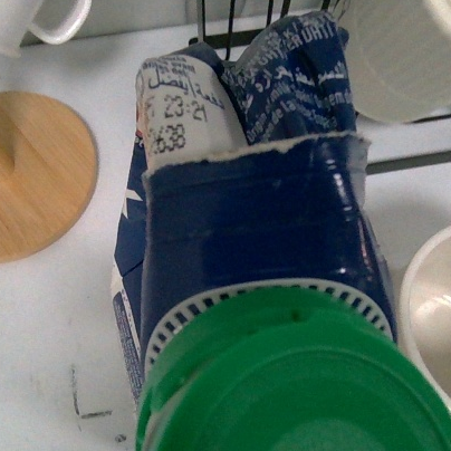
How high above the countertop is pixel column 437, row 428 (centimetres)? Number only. 18.7
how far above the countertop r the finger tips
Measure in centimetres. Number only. 15.0
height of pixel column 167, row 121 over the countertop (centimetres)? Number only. 19.8
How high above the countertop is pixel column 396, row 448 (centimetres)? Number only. 18.8
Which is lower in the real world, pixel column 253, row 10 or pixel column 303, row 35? pixel column 253, row 10
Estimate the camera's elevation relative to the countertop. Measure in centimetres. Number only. 25.3
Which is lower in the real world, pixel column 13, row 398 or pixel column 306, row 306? pixel column 13, row 398
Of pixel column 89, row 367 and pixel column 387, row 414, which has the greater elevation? pixel column 387, row 414
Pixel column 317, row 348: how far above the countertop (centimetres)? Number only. 19.3
